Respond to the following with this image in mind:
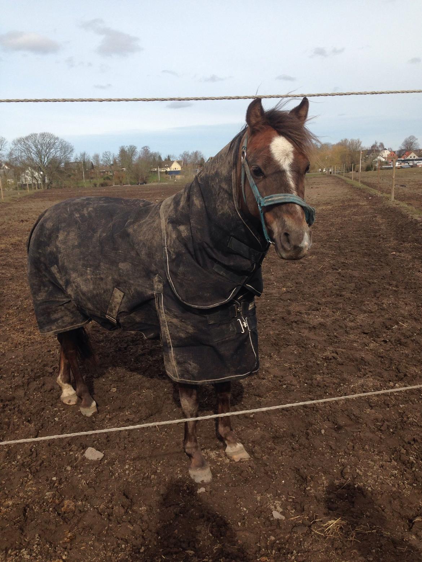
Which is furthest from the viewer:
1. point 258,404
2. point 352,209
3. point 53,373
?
point 352,209

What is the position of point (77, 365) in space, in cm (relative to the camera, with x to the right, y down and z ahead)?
(-134, 85, 389)

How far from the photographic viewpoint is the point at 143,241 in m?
2.77

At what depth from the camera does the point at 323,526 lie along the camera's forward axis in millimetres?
2410

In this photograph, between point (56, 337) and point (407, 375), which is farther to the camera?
point (56, 337)

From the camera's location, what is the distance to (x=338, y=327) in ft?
17.3

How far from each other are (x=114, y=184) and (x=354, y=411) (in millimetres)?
75371

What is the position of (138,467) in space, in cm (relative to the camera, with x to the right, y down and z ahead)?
(-56, 145, 300)

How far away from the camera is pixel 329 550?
2.26m

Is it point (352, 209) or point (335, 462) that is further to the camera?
point (352, 209)

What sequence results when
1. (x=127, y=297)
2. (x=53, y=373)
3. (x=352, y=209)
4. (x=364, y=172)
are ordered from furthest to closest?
1. (x=364, y=172)
2. (x=352, y=209)
3. (x=53, y=373)
4. (x=127, y=297)

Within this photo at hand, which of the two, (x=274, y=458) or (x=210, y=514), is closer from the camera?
(x=210, y=514)

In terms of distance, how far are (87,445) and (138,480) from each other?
0.67 m

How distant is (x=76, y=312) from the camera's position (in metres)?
3.60

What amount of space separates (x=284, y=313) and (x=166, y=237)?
3.64 m

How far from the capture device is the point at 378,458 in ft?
9.71

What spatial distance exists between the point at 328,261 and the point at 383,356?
4.46 metres

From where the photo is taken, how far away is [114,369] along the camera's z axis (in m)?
4.50

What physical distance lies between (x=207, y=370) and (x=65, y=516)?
135cm

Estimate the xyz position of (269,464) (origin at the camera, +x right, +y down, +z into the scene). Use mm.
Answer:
(448, 1409, 2973)

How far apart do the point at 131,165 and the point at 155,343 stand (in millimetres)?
74135

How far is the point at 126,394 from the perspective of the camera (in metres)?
4.00

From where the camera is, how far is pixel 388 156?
2103cm
